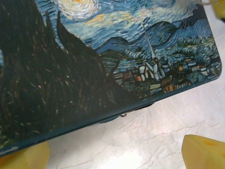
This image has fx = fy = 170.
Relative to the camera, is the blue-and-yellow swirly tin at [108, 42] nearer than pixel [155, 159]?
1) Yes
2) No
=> 1)
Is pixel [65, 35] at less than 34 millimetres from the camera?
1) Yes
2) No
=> 2)
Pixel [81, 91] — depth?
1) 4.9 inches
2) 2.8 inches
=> 2)
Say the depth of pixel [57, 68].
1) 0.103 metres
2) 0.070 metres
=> 2)
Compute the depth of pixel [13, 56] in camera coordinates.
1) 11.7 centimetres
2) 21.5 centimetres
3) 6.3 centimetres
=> 3)
